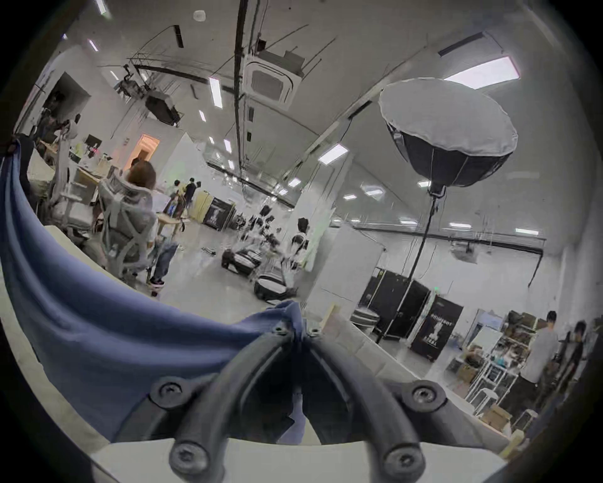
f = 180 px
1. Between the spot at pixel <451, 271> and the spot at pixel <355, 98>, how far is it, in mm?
6167 mm
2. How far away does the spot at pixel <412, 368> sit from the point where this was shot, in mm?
2286 mm
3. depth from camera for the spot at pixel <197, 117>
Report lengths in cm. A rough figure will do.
539 cm
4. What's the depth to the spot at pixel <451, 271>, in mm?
4715 mm
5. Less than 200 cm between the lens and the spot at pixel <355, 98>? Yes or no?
no
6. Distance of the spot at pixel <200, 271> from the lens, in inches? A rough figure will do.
102 in
